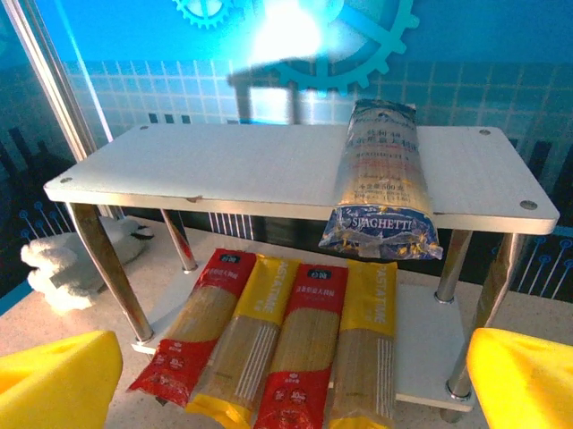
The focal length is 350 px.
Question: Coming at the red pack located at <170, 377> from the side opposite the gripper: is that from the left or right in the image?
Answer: Left

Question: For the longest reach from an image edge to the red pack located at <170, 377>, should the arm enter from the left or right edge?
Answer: Right

